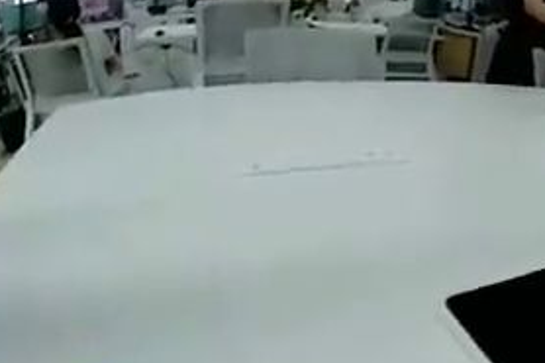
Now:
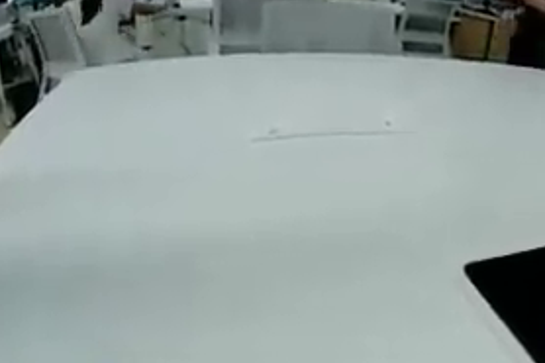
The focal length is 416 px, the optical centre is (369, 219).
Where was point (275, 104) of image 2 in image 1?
[260, 138]
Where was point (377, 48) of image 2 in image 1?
[360, 73]
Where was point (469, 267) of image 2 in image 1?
[450, 300]
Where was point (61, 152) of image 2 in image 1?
[53, 191]
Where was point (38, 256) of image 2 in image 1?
[36, 299]
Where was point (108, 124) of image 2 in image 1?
[98, 162]
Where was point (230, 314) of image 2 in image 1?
[224, 355]
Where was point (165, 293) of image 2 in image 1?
[161, 335]
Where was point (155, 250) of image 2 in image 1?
[149, 292]
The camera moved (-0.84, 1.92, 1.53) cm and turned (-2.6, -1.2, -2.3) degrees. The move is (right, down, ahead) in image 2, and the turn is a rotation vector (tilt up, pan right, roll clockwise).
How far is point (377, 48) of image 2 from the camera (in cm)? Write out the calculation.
In image 1: (360, 73)
Lens distortion: too large to triangulate
Depth by eye ≈ 128.2 cm
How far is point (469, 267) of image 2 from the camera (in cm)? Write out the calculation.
In image 1: (450, 300)
Lens distortion: small
With the camera's turn undone = (450, 300) rotated by (2.6, 1.2, 2.3) degrees = (455, 284)
Disparity in y = 284 - 267 = 17 px
Pixels from centre = 284 - 219 = 65 px
Depth = (focal length · move down - pixels from centre · move ahead) / disparity = (416 · 1.92 - 65 · 1.53) / 17 = (798.72 - 99.45) / 17 = 699.27 / 17 = 41.1 cm
